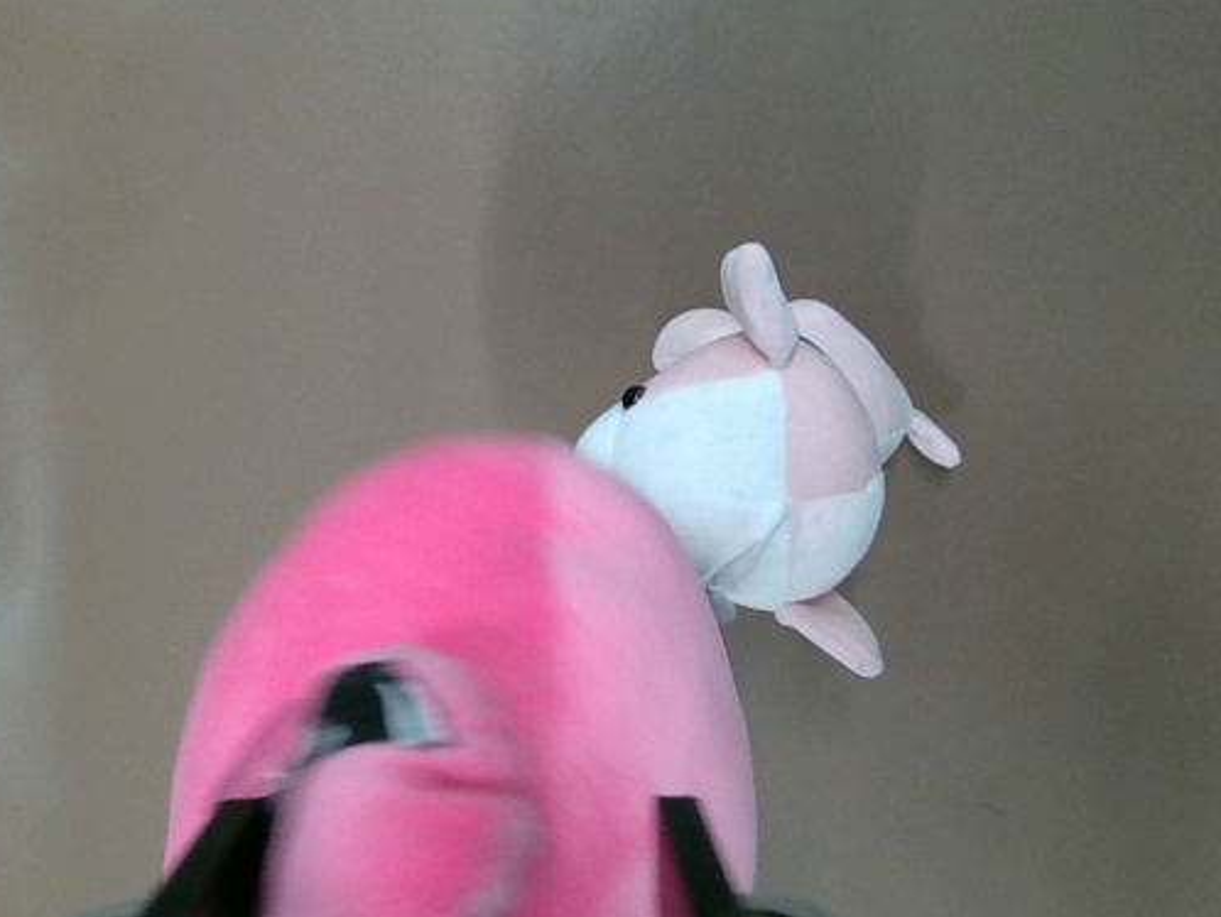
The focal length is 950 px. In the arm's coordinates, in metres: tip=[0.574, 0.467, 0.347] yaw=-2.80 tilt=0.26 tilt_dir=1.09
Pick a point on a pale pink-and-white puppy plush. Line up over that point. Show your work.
Pale pink-and-white puppy plush: at (763, 449)
Spot straight below the gripper: (460, 834)
Gap right in the picture ≈ 0.061 m
Gap up in the picture ≈ 0.023 m
Picture right, in the arm's axes = (cos(yaw), sin(yaw)) = (cos(-2.80), sin(-2.80)) = (-0.942, -0.335)
Picture up, in the arm's axes = (-sin(yaw), cos(yaw)) = (0.335, -0.942)
Move = gap right × picture right + gap up × picture up = 0.061 × (-0.942, -0.335) + 0.023 × (0.335, -0.942) = (-0.050, -0.042) m
Target = tip + move = (0.574, 0.467) + (-0.050, -0.042) = (0.524, 0.425) m
Length of the move = √((-0.050)² + (-0.042)²) = 0.065 m
Lined up already (within 0.02 m)? 0.065 ≥ 0.02, so no
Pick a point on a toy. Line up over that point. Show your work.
Toy: at (567, 609)
Spot straight below the gripper: (460, 834)
Gap right in the picture ≈ 0.013 m
Gap up in the picture ≈ 0.026 m
Picture right, in the arm's axes = (cos(yaw), sin(yaw)) = (cos(-2.80), sin(-2.80)) = (-0.942, -0.335)
Picture up, in the arm's axes = (-sin(yaw), cos(yaw)) = (0.335, -0.942)
Move = gap right × picture right + gap up × picture up = 0.013 × (-0.942, -0.335) + 0.026 × (0.335, -0.942) = (-0.004, -0.029) m
Target = tip + move = (0.574, 0.467) + (-0.004, -0.029) = (0.570, 0.438) m
Length of the move = √((-0.004)² + (-0.029)²) = 0.029 m
Lined up already (within 0.02 m)? 0.029 ≥ 0.02, so no
